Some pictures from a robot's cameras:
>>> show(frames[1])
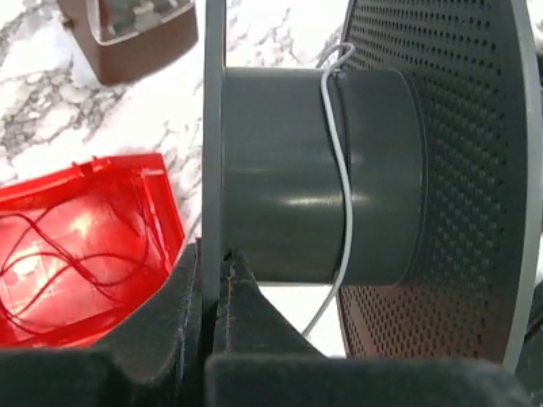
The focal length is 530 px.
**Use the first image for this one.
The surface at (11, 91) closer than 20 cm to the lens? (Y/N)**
N

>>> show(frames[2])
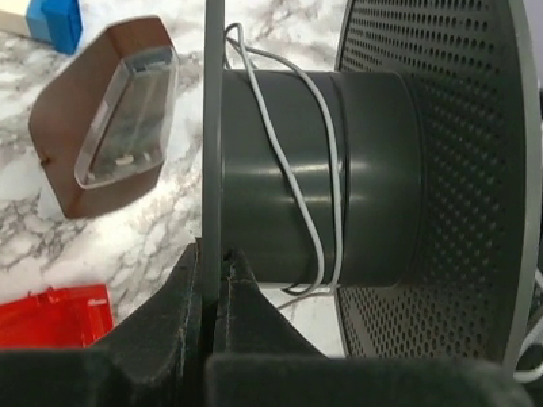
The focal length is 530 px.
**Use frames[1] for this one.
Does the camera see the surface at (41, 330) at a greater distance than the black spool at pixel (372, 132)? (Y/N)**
Y

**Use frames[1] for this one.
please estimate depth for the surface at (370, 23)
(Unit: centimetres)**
20.4

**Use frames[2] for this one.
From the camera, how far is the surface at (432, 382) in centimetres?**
3.4

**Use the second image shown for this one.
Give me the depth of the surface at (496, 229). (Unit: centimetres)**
12.4

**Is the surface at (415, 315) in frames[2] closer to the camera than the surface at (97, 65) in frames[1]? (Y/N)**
Y

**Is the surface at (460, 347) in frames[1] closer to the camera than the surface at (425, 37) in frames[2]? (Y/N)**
Y

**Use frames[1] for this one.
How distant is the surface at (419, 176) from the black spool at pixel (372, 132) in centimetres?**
1.9

